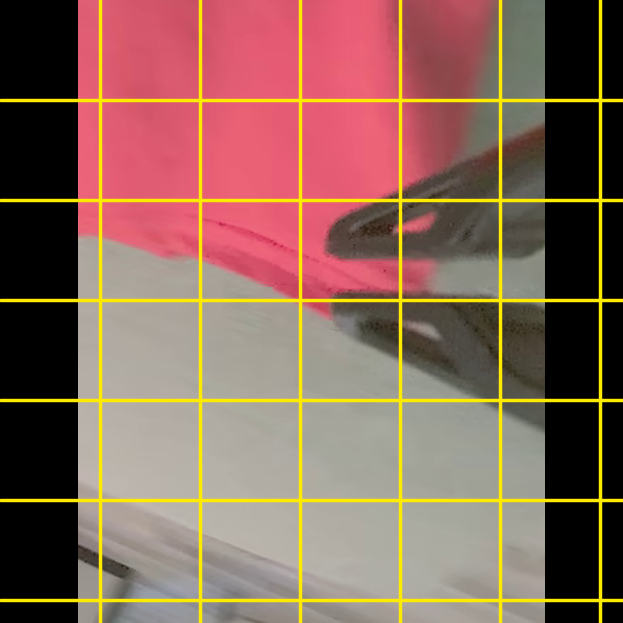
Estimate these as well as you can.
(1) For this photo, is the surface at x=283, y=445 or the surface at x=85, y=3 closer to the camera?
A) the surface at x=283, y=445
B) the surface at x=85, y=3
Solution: B)
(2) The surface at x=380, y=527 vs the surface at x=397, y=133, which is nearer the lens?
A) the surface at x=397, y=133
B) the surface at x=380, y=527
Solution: A)
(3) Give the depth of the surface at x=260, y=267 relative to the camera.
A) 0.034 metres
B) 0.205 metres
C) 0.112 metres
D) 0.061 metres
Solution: B)
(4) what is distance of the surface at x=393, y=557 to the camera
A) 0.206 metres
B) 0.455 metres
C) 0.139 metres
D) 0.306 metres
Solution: B)
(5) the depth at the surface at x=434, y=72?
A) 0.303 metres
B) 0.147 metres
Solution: B)
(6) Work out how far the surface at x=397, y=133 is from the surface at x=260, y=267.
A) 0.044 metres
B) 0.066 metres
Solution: B)
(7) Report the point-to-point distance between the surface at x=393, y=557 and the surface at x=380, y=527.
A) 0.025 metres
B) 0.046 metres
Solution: B)
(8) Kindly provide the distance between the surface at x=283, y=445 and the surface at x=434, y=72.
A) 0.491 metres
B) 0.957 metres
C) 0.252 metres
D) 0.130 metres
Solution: C)
